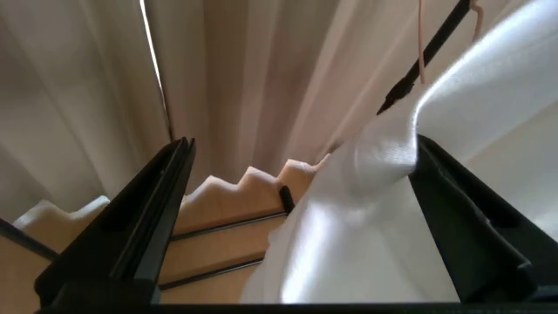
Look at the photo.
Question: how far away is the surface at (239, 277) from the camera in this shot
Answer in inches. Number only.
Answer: 40.0

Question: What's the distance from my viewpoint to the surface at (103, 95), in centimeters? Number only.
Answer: 65.3

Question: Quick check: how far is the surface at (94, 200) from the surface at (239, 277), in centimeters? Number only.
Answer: 58.6

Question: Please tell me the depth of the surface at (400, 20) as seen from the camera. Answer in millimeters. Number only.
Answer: 662

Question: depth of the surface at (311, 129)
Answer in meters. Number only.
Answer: 0.968

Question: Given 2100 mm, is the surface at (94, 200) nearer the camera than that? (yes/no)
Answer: Yes

